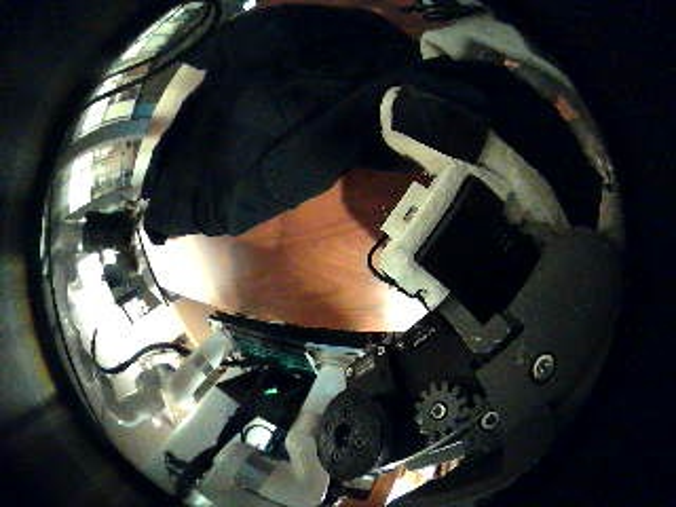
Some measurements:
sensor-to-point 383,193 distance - 5 in
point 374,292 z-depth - 6 in
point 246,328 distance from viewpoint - 16 in
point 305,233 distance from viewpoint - 6 in
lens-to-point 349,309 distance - 7 in
